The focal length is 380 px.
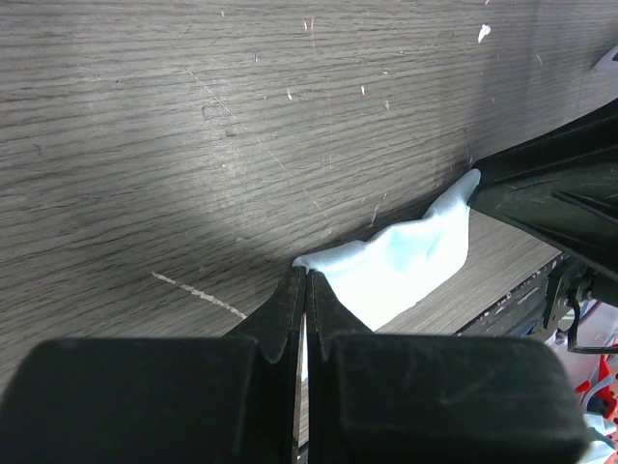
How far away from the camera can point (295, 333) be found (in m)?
0.085

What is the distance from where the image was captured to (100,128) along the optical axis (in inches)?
3.82

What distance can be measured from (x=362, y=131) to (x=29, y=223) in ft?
0.381

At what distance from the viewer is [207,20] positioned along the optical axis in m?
0.104

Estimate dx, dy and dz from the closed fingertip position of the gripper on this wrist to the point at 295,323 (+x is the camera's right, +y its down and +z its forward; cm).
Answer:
(-0.1, 0.5, -5.9)

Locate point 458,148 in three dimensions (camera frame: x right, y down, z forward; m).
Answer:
(0.078, -0.045, 0.198)

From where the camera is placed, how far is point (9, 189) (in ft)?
0.294

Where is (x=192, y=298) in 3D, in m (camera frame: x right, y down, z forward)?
(-0.040, 0.022, 0.130)

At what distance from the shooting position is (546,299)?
371mm

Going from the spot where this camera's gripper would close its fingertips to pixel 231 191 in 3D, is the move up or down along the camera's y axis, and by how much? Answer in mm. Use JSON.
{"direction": "up", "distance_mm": 31}

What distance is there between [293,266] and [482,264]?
0.169 m

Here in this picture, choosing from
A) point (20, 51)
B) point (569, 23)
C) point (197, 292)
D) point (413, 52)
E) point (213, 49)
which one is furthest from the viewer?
point (569, 23)

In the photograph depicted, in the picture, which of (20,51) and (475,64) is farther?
(475,64)

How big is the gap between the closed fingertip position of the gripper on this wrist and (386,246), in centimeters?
5.0

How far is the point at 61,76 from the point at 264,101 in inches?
2.21

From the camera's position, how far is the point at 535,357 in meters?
0.033

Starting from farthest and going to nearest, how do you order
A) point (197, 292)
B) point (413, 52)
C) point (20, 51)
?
1. point (413, 52)
2. point (197, 292)
3. point (20, 51)

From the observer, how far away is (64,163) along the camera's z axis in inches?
3.73

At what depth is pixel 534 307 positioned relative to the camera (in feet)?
1.189

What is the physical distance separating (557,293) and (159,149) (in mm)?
390

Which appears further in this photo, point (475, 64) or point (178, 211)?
point (475, 64)

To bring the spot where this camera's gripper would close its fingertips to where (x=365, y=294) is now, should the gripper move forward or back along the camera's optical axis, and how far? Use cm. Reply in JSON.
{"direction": "forward", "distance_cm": 3.5}

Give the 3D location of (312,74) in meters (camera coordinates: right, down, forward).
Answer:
(0.001, -0.055, 0.130)

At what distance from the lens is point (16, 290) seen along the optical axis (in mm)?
97

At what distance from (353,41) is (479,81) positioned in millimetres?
89

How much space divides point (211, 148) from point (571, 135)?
17.0 centimetres

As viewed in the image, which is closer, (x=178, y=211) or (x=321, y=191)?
(x=178, y=211)
